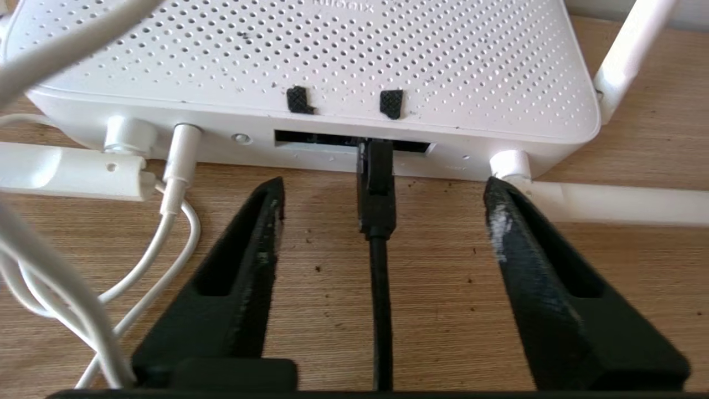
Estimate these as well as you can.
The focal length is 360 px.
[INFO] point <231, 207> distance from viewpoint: 13.1 cm
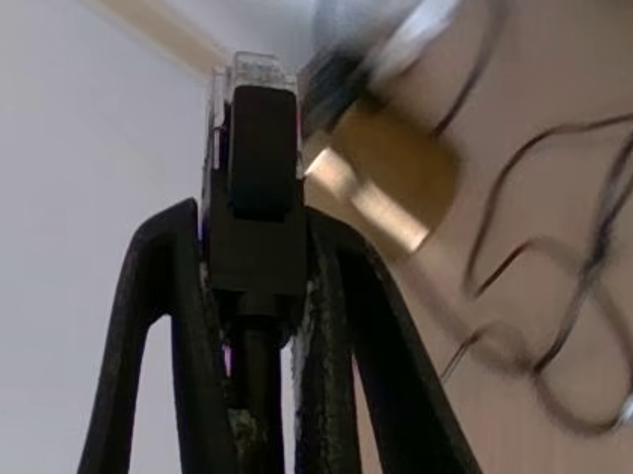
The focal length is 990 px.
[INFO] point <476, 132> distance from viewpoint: 69.6 cm
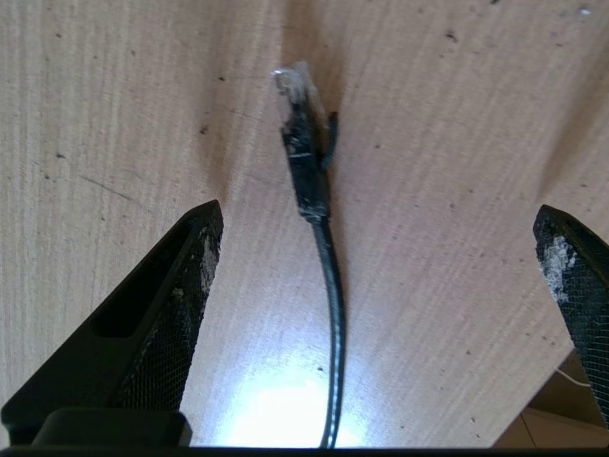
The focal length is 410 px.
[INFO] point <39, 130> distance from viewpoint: 12.0 cm
